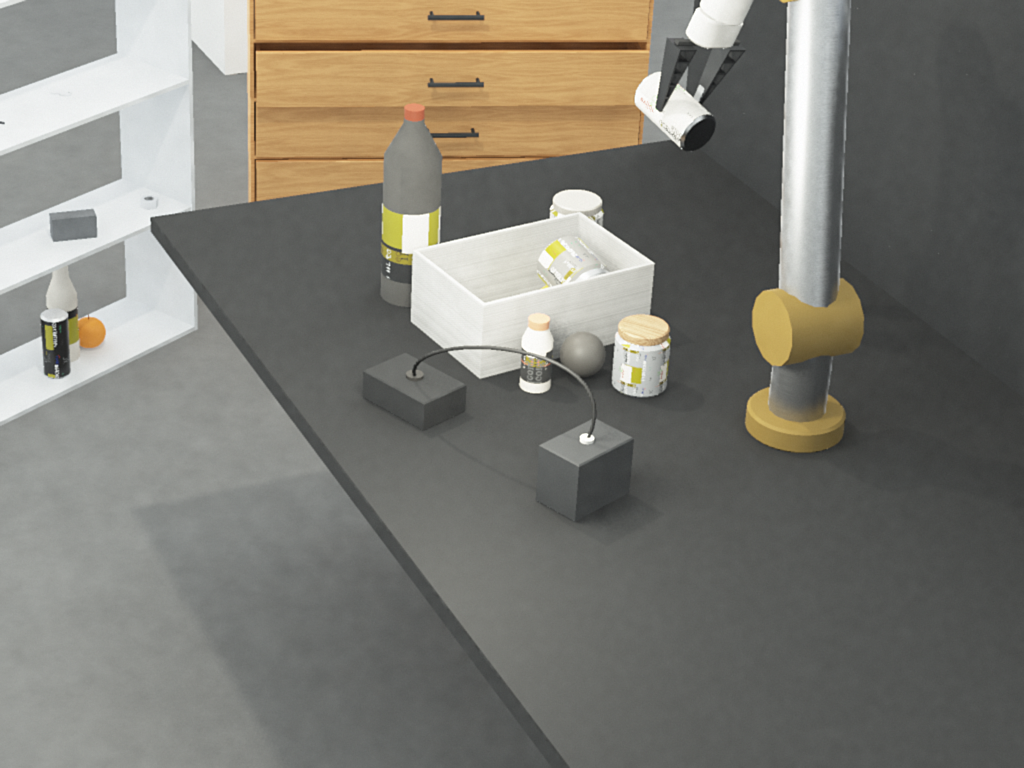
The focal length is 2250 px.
Query: Camera distance of the point at <293, 438> in m? Tell me briefly.
Result: Close to 4.30 metres.
Query: Looking at this photo, what's the depth of the jar near <641, 356> in m? Tell me briefly.
Result: 3.20 metres from the camera.
Query: More than 4.8 metres between the camera and the bottle near <540, 344>? (yes/no)
Result: No
